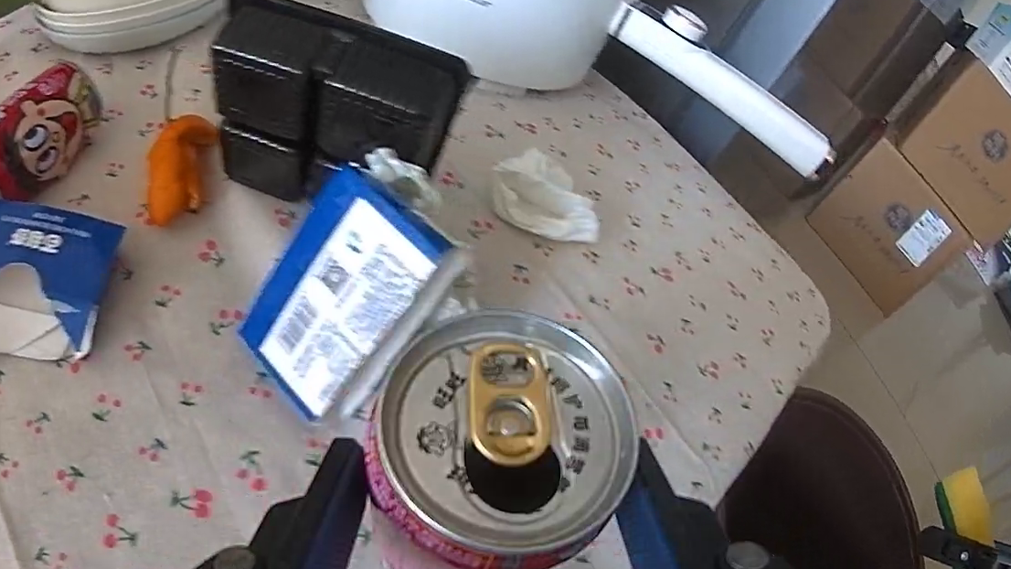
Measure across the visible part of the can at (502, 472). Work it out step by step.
True size ≈ 4.8 cm
Opposite edges: (420, 335), (557, 563)
Size in the image = √((557 - 420)² + (563 - 335)²) = 266 px
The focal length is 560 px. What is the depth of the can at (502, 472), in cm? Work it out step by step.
Distance = focal length × true size / size in the image = 560 × 4.8 / 266 = 10.1 cm
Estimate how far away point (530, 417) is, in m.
0.099
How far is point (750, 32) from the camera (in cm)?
49.5
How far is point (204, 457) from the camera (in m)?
0.204
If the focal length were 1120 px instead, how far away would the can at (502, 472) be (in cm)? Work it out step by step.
Distance = focal length × true size / size in the image = 1120 × 4.8 / 266 = 20.2 cm
